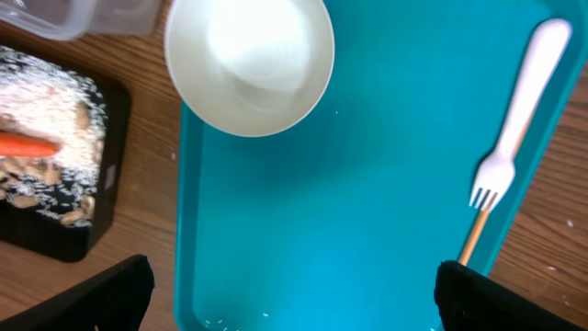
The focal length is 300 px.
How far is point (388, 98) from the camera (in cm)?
25.1
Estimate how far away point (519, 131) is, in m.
0.24
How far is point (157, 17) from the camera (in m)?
0.25
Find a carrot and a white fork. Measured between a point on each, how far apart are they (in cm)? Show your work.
Carrot: at (19, 145), depth ≈ 26.4 cm
White fork: at (552, 33), depth ≈ 21.7 cm
Offset across the image ≈ 44.1 cm
Depth offset = 26.4 - 21.7 = 4.7 cm
Straight-line distance = √(offset across the image² + depth offset²) = √(44.1² + 4.7²) = 44.3 cm
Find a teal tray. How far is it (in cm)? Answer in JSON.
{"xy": [325, 214], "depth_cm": 28.9}
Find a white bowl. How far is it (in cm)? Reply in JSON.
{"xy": [250, 49], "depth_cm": 24.6}
